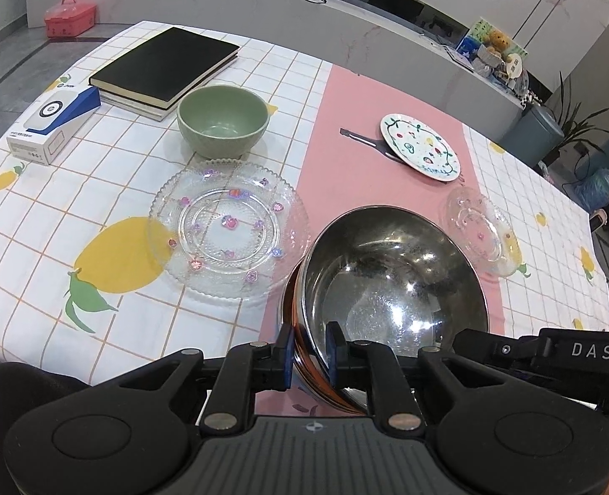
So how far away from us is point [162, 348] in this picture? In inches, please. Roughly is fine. 8
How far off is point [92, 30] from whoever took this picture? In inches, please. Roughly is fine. 42
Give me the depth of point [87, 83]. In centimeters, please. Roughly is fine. 33
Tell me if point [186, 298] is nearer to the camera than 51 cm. Yes.
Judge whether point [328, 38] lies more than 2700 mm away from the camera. No.
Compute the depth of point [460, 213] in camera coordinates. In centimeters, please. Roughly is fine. 40
